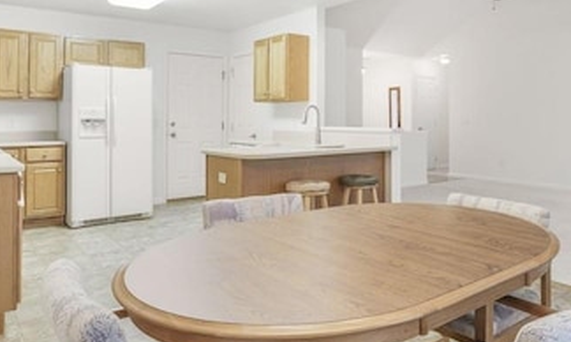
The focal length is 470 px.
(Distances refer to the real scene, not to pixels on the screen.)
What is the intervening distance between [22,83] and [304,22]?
3219mm

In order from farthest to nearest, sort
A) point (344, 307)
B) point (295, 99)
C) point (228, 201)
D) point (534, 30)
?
point (534, 30) → point (295, 99) → point (228, 201) → point (344, 307)

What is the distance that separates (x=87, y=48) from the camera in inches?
237

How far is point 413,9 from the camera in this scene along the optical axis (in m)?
7.19

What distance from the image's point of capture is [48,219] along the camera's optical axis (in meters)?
5.51

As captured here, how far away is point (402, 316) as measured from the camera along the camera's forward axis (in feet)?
3.41

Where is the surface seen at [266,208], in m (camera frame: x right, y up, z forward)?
(-0.07, -0.17, 2.27)

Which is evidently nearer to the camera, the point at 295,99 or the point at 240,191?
the point at 240,191

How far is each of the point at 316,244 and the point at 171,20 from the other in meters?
5.43

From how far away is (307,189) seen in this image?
373 centimetres

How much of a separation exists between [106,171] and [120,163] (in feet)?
0.56

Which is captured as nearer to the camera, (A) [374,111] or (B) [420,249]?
(B) [420,249]

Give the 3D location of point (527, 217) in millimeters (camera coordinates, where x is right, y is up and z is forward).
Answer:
(1085, -208, 2009)

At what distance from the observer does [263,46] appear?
19.4ft

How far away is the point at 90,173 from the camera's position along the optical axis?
5412 mm

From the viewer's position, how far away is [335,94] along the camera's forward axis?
265 inches

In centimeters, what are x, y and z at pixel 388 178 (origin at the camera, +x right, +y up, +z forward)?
(104, -7, 462)

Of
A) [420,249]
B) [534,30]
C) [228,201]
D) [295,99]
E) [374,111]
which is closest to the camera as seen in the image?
[420,249]

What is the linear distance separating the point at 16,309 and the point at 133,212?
2.66 m

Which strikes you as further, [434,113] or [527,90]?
[434,113]

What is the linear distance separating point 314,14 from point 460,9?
3548 millimetres

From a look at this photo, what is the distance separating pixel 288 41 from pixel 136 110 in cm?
188

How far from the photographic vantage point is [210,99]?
6.97 m
